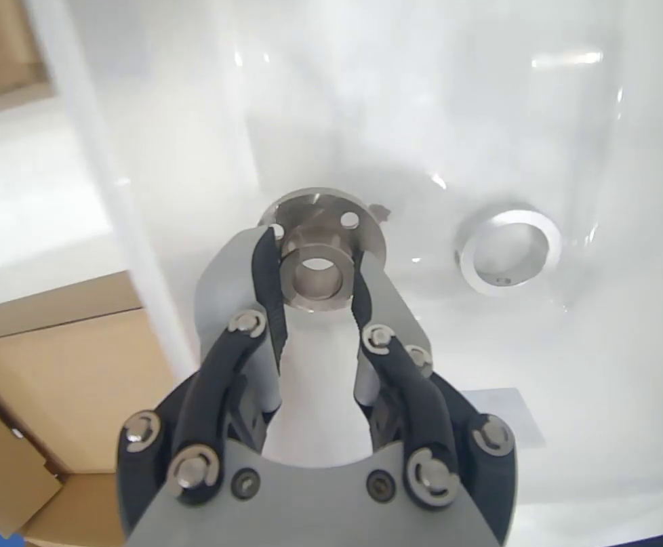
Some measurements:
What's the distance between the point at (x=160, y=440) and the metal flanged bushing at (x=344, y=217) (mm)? 97
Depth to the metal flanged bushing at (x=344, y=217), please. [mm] 132
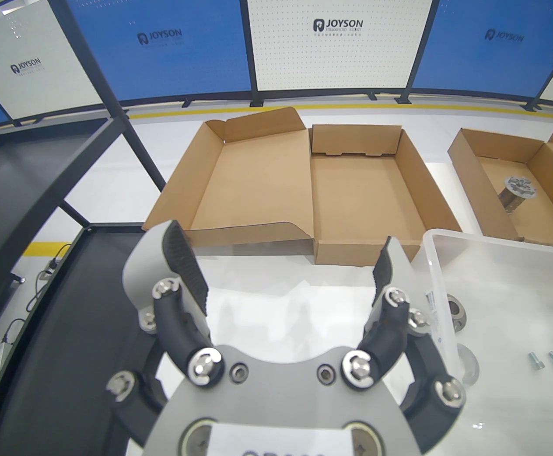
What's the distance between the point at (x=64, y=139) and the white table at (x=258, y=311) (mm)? 478
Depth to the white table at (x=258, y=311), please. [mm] 295
